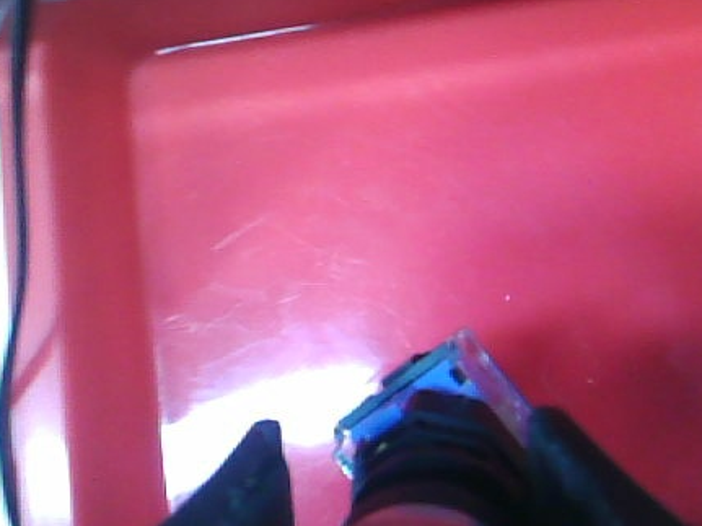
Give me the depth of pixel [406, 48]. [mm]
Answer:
Roughly 228 mm
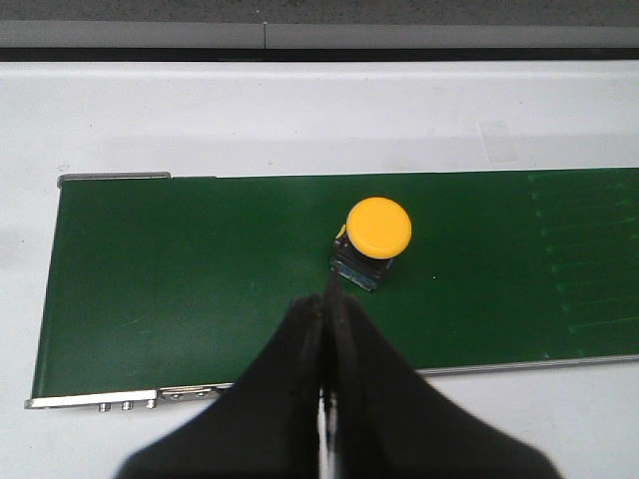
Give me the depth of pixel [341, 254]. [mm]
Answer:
Roughly 325 mm
